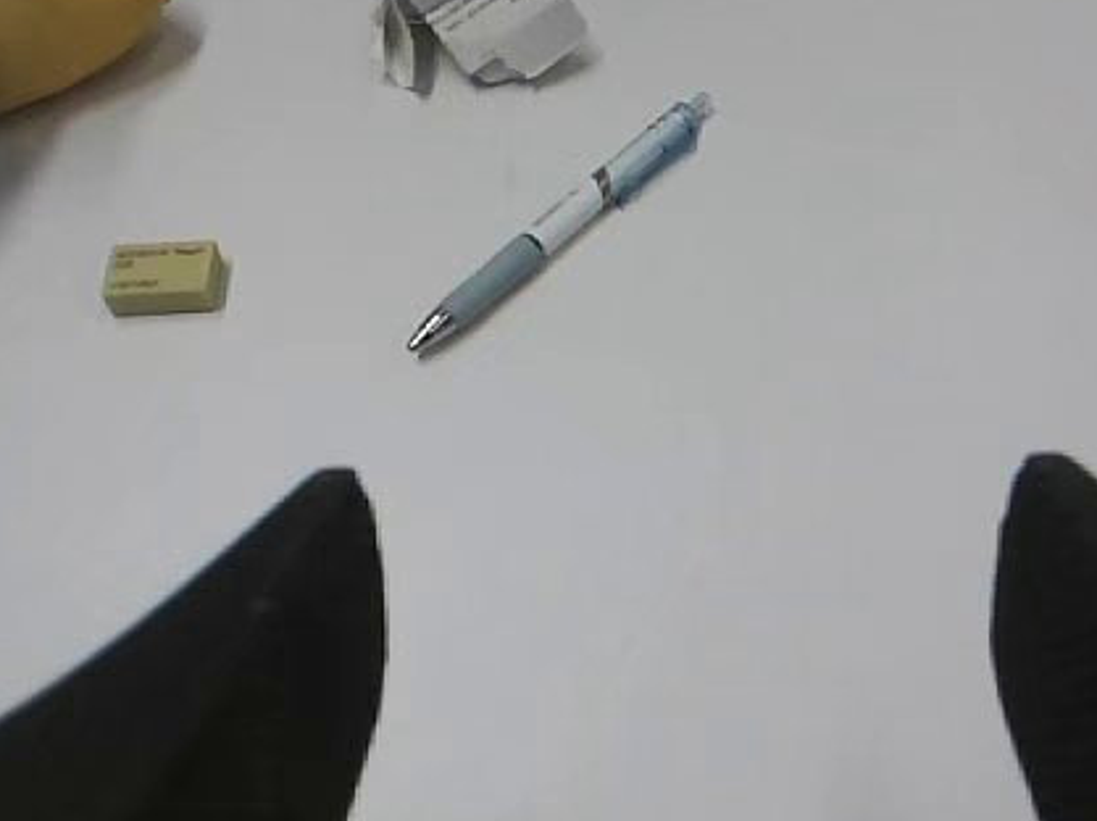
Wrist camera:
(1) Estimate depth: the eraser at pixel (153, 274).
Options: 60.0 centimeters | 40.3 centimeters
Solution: 40.3 centimeters
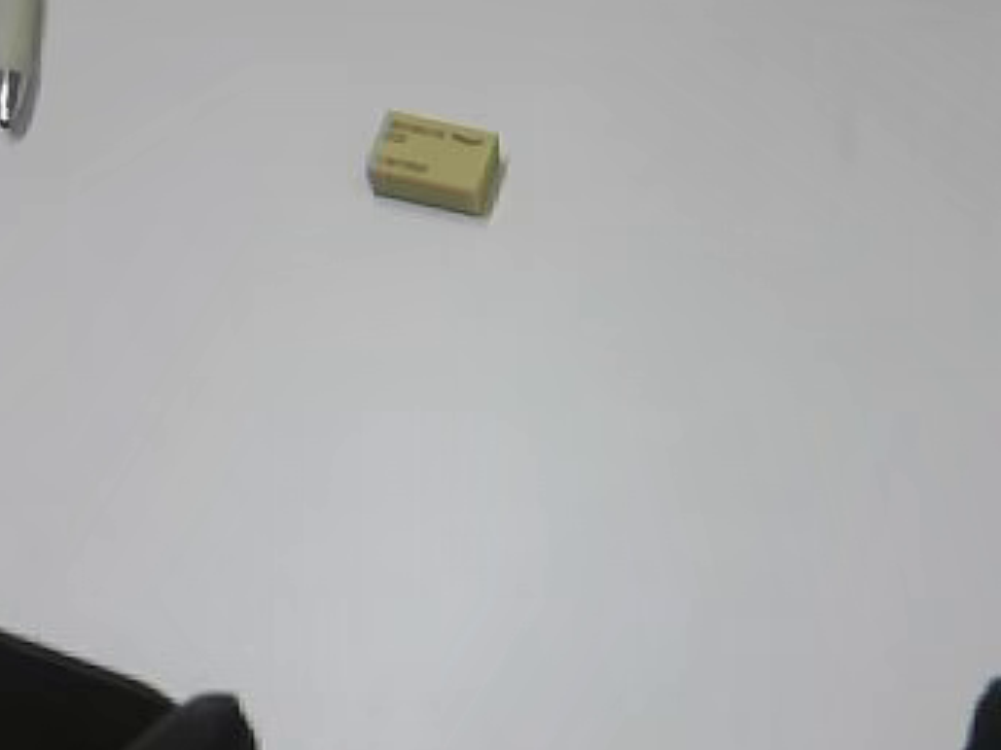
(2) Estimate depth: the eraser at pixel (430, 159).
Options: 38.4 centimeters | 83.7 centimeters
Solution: 38.4 centimeters
